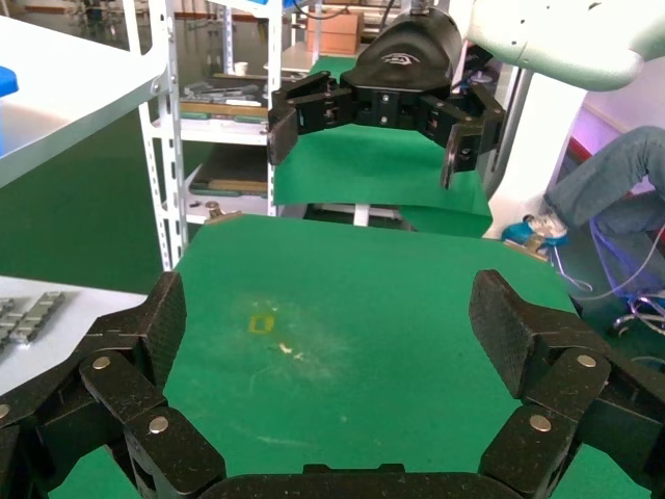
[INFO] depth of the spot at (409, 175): 1344 mm
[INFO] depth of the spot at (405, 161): 1325 mm
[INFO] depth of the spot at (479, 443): 472 mm
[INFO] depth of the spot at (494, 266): 740 mm
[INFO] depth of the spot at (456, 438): 474 mm
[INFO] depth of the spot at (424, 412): 495 mm
